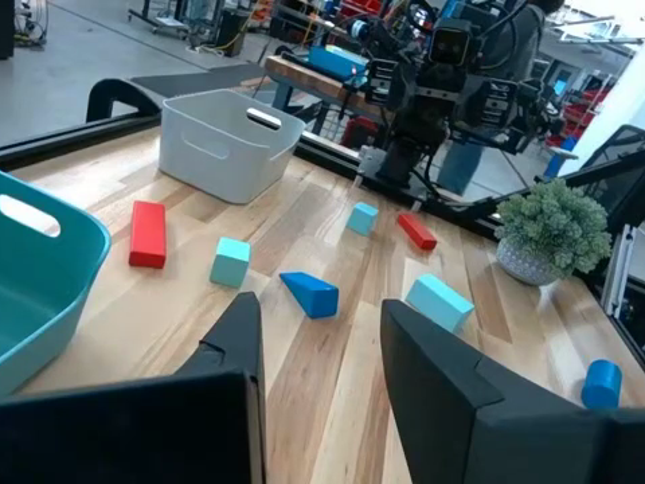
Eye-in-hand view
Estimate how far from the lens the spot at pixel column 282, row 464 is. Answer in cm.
26.2
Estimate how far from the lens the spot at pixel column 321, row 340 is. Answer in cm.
37.2
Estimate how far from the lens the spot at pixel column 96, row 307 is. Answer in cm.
31.4
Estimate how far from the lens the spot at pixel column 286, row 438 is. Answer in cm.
27.8
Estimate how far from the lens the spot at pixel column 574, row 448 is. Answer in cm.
3.8
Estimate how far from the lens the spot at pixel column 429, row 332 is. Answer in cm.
8.1
